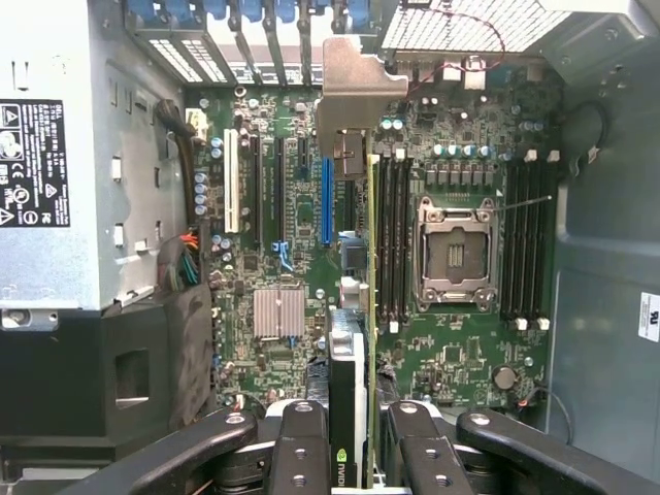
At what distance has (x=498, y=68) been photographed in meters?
0.343

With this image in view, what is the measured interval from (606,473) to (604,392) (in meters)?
0.282

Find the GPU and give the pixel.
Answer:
(349,360)

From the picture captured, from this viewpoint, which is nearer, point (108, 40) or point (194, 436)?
point (194, 436)

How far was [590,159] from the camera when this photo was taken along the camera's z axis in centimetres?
32.1

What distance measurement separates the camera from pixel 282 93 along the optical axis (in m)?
0.348

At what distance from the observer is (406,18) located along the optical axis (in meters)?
0.261

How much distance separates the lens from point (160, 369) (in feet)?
0.801

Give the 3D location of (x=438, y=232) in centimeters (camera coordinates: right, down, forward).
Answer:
(9.7, -1.8, 36.0)

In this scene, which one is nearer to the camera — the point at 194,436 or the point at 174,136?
the point at 194,436

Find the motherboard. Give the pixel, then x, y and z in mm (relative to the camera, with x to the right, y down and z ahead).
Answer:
(289, 207), at (-35, -39, 357)

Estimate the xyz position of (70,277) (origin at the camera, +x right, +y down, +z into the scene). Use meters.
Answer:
(-0.136, 0.013, 0.212)

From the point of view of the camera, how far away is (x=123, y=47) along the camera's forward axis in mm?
238

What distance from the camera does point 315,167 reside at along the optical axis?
1.164ft

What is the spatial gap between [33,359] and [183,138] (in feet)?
0.634

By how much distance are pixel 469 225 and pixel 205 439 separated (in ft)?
1.034

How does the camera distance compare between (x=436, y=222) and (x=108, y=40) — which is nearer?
(x=108, y=40)

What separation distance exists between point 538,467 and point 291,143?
31.1 centimetres

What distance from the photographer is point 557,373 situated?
365 millimetres
